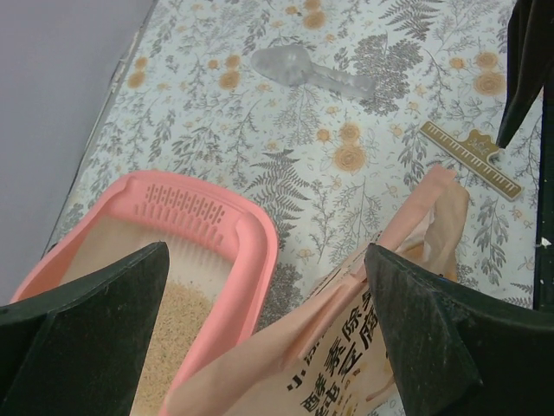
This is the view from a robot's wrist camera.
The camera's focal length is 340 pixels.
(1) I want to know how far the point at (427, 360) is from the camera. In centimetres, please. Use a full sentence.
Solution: The point at (427, 360) has a depth from the camera of 9.4 centimetres.
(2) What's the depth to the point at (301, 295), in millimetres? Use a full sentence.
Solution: The point at (301, 295) is at a depth of 445 millimetres.
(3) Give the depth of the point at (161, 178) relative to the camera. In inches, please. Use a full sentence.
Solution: The depth of the point at (161, 178) is 17.7 inches.
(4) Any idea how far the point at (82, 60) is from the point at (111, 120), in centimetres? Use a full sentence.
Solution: distance from the point at (82, 60) to the point at (111, 120) is roughly 11.8 centimetres
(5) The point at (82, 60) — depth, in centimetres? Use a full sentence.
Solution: The point at (82, 60) appears at a camera distance of 62.5 centimetres.
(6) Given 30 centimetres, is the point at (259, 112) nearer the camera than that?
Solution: no
